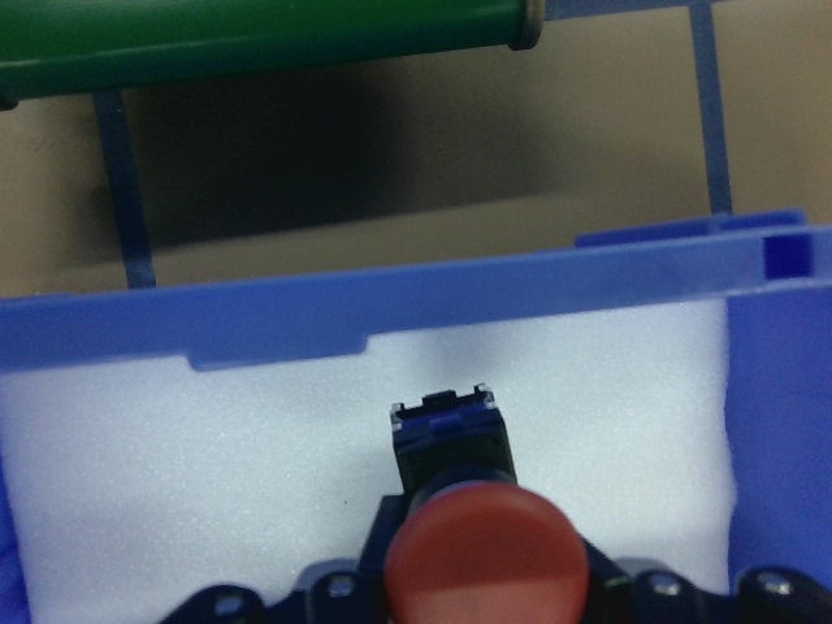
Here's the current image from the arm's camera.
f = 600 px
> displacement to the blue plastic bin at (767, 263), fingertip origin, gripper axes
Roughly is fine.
right 0.05 meters / up 0.07 meters / back 0.04 meters
